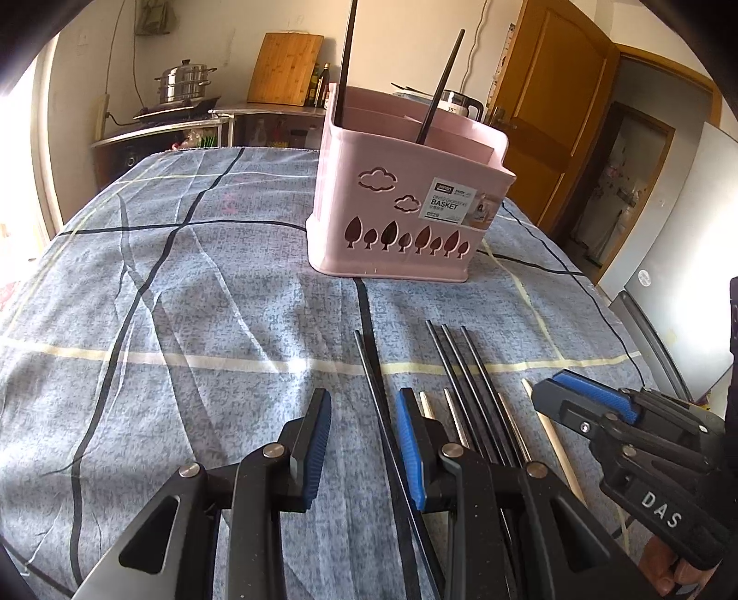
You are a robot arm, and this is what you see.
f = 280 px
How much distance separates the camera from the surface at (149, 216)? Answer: 21.8 cm
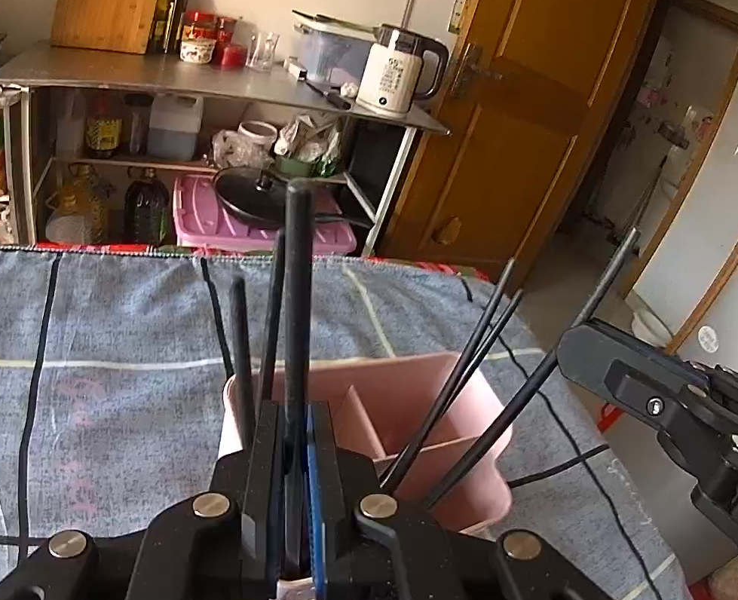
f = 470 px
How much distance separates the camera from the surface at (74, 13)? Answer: 94.7 cm
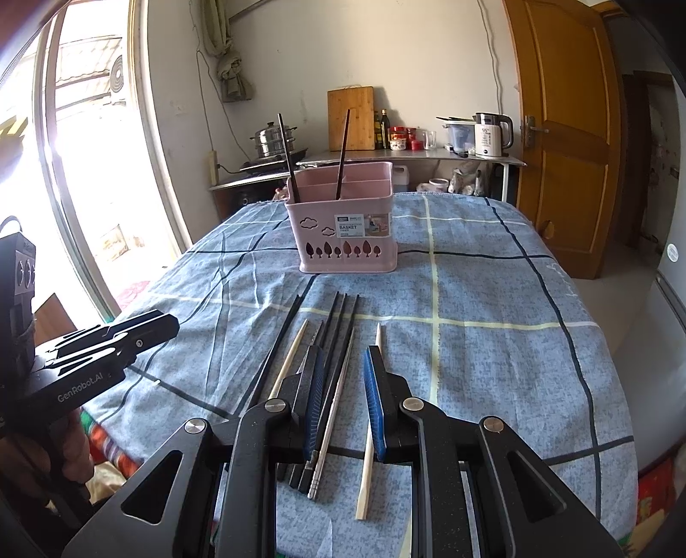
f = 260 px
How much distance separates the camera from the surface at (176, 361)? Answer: 27.1 cm
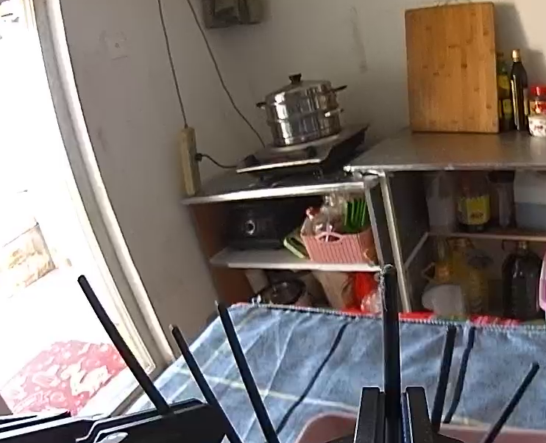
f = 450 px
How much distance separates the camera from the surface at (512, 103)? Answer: 127.0 cm
